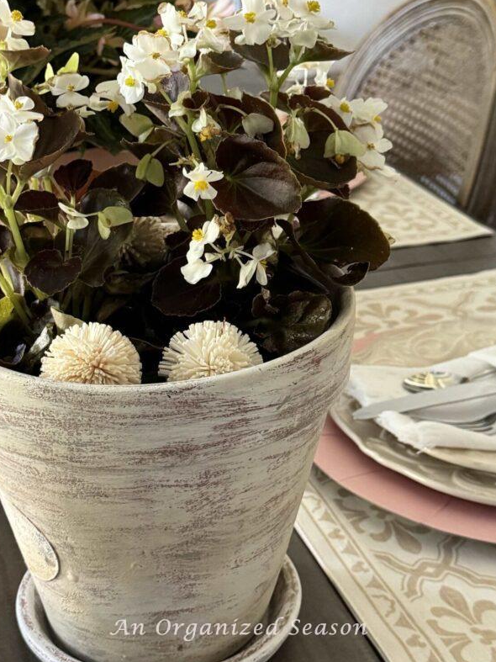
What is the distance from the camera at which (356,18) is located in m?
2.92

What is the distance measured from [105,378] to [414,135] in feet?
4.13

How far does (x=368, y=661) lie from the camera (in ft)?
1.63

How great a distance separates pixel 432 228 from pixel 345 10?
2.04 meters

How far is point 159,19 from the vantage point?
77 centimetres

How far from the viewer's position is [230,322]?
0.43 meters

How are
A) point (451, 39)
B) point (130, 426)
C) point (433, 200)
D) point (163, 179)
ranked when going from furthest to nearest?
point (451, 39)
point (433, 200)
point (163, 179)
point (130, 426)

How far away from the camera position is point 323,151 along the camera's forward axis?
425 mm

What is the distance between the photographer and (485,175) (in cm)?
130

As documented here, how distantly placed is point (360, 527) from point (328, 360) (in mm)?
235

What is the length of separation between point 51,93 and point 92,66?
1.29ft

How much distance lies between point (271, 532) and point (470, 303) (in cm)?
54

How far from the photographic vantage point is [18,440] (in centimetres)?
38

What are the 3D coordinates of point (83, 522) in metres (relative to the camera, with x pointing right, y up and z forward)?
(-0.07, -0.08, 0.39)

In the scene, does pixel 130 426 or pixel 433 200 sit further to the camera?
pixel 433 200

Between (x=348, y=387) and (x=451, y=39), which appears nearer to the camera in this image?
(x=348, y=387)

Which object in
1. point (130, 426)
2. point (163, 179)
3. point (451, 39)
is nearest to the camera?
point (130, 426)

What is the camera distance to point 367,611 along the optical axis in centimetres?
53

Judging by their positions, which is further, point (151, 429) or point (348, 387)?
point (348, 387)

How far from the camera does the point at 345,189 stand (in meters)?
0.44

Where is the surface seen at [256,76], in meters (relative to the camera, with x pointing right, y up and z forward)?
(0.02, 0.61, 2.13)

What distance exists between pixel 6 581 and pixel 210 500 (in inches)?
8.6

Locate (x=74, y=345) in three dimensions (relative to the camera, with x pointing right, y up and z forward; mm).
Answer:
(-72, -6, 373)
